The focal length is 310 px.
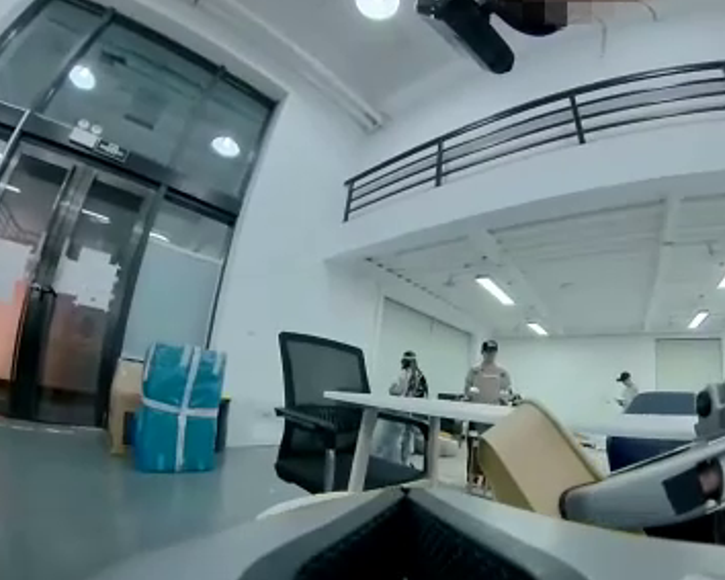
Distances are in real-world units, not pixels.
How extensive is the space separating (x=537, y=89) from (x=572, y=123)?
77.9 cm

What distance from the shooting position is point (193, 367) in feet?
6.40

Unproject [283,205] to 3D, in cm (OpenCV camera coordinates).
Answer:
(-95.7, -102.6, 375.9)

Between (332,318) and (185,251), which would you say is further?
(332,318)

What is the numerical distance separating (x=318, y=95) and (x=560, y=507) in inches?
204.08

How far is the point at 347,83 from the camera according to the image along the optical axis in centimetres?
432.3

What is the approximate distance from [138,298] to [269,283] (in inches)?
53.86

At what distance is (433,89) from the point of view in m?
3.95

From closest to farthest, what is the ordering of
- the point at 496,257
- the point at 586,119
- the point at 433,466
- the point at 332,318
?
the point at 433,466 → the point at 586,119 → the point at 496,257 → the point at 332,318

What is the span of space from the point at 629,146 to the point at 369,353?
380.4cm

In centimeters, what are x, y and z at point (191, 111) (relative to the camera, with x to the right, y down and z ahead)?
(-205.6, -216.7, 335.8)

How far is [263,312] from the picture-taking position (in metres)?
3.39

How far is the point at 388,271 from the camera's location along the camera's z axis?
4865mm

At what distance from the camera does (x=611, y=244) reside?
280.7 cm

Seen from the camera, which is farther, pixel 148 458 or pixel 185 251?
pixel 185 251

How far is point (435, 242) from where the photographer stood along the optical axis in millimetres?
3717

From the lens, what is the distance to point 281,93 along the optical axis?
13.050ft

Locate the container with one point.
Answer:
(533, 451)
